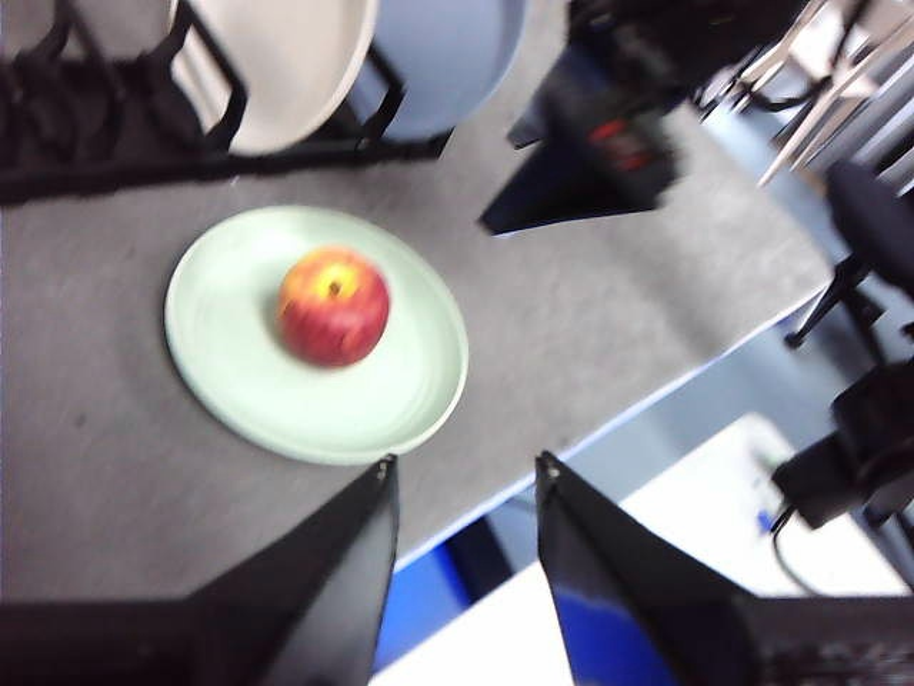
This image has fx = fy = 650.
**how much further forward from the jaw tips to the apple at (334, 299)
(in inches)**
10 in

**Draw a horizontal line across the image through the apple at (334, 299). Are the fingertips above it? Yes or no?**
No

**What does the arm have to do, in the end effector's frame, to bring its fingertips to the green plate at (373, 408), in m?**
0.06 m left, then 0.12 m down, then 0.28 m forward

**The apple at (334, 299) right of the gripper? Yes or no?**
No

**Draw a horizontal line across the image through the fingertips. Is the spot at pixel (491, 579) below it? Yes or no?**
Yes

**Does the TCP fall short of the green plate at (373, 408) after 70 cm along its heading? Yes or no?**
No

